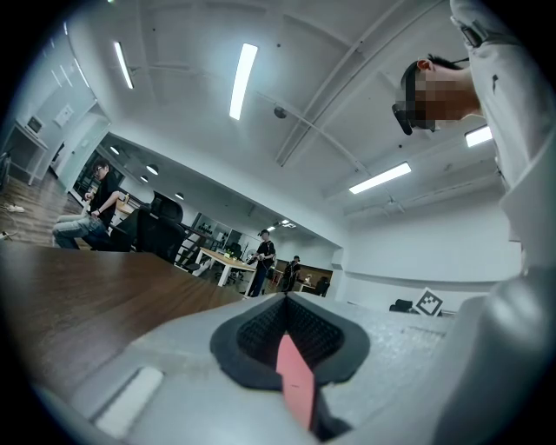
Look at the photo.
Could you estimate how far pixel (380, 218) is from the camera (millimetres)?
Approximately 2926 mm

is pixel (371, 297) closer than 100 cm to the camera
No

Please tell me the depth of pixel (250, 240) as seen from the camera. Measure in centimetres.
Approximately 527.7 cm

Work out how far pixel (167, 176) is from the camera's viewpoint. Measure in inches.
Approximately 166.6 in

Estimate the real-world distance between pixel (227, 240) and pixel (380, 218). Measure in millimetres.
Approximately 5254 mm

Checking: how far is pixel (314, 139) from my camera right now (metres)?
Approximately 2.293 m

